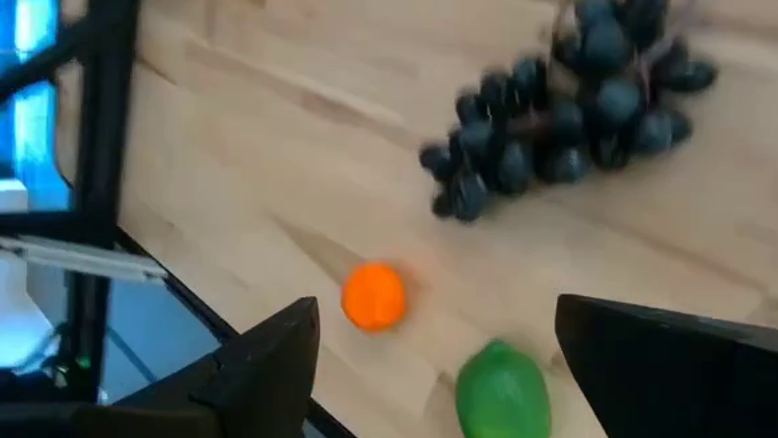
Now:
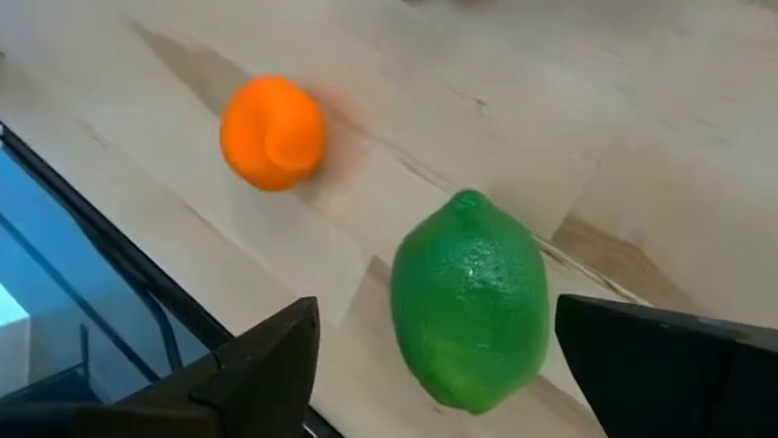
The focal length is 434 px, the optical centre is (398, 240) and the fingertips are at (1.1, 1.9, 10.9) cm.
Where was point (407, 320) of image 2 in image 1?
[468, 417]
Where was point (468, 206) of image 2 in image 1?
[499, 351]
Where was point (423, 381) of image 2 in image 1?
out of view
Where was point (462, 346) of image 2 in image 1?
[499, 434]
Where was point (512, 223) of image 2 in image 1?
[525, 359]
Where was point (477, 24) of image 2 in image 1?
[499, 238]
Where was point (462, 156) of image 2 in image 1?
[492, 313]
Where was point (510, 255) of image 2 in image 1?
[525, 379]
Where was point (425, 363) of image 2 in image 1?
out of view
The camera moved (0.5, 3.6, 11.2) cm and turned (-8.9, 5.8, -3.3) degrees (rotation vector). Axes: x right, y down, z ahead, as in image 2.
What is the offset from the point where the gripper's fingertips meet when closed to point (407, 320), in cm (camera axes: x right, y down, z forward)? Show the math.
In image 1: (468, 417)
Lens distortion: small, but the parallax is too slight for a reliable depth
Estimated depth ≈ 12.7 cm
Right of the camera = (x - centre x) × depth / focal length = (407 - 398) × 12.7 / 434 = 0.3 cm
Down from the camera = (y - centre y) × depth / focal length = (320 - 240) × 12.7 / 434 = 2.3 cm
Offset = (right, down, depth) - fingertips = (0.3, 2.3, 12.7) - (1.1, 1.9, 10.9) = (-0.8, 0.4, 1.8) cm
Is that point where the fingertips would close? maybe
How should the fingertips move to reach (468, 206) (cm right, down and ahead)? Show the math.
In image 1: (499, 351)
Lens distortion: small
With the camera's turn undone = (499, 351) rotated by (8.9, -5.8, 3.3) degrees = (447, 284)
Shift in y = 284 - 206 = 78 px
Pixels from centre = 284 - 240 = 44 px
Depth = (focal length × move down - pixels from centre × move ahead) / shift = (434 × 3.6 - 44 × 11.2) / 78 = (1562.4 - 492.8) / 78 = 1069.6 / 78 = 13.7 cm
Right of the camera = (x - centre x) × depth / focal length = (468 - 398) × 13.7 / 434 = 2.2 cm
Down from the camera = (y - centre y) × depth / focal length = (206 - 240) × 13.7 / 434 = -1.1 cm
Offset = (right, down, depth) - fingertips = (2.2, -1.1, 13.7) - (1.1, 1.9, 10.9) = (1.1, -3.0, 2.8) cm
Is that point where the fingertips would close? no
